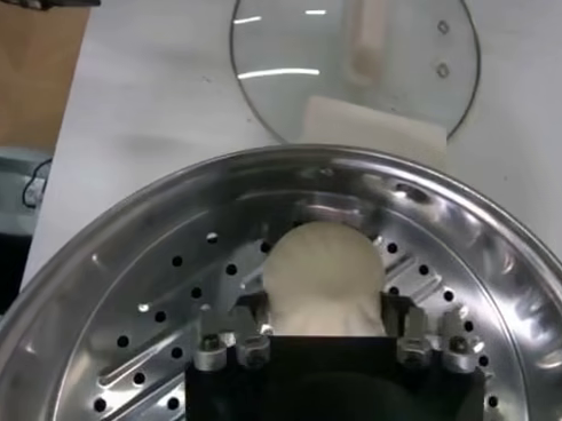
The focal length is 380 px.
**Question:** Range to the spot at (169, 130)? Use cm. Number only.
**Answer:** 39.7

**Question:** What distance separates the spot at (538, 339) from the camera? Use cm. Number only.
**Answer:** 19.0

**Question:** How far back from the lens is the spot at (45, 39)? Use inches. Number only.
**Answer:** 47.4

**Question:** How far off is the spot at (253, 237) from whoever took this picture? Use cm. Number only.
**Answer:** 23.8

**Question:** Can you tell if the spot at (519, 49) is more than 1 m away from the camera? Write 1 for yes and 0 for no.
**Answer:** 0

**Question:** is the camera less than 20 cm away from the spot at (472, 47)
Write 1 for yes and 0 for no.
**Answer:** 0

